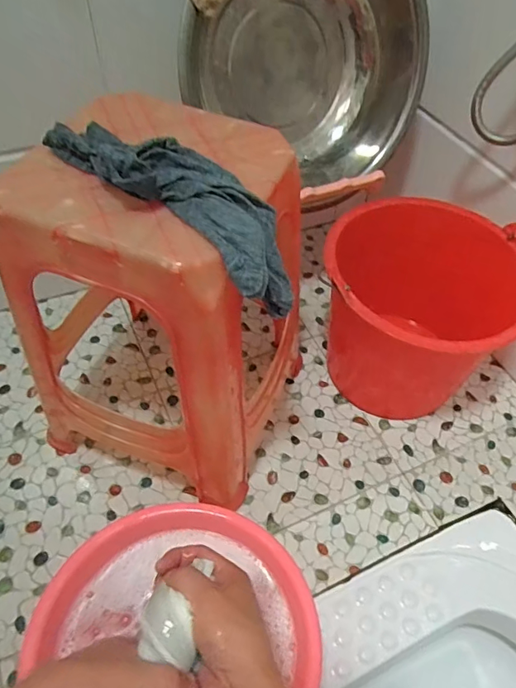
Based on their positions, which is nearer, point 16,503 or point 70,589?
point 70,589

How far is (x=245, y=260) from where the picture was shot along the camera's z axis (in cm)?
43.0

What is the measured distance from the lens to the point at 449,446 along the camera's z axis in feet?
2.67

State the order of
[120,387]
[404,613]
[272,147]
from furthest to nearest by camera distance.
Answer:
[120,387] > [404,613] > [272,147]

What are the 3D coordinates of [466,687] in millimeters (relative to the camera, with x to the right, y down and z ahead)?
(303, 500, 705)

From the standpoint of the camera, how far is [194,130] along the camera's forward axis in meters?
0.56

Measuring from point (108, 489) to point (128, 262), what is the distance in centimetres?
42.7

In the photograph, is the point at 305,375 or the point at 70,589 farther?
the point at 305,375

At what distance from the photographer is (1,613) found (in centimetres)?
63.0

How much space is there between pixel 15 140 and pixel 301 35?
55.5 cm

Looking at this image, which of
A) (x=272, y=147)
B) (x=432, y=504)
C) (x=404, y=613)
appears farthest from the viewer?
(x=432, y=504)

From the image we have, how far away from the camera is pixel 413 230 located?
0.77 meters

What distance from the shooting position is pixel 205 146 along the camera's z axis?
547mm

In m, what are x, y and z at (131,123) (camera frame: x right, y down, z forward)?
(-0.139, -0.243, 0.568)

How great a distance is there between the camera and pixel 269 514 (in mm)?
733

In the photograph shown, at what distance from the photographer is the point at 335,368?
0.86 metres

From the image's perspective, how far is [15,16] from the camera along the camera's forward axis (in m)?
0.92

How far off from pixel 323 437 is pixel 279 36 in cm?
63.3

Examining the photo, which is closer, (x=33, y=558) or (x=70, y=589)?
(x=70, y=589)

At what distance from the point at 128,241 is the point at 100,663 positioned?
0.33 meters

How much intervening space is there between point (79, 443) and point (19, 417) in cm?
11.8

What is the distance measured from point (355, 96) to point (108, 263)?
1.883 feet

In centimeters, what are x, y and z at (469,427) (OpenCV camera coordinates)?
(35.8, 14.1, 83.8)
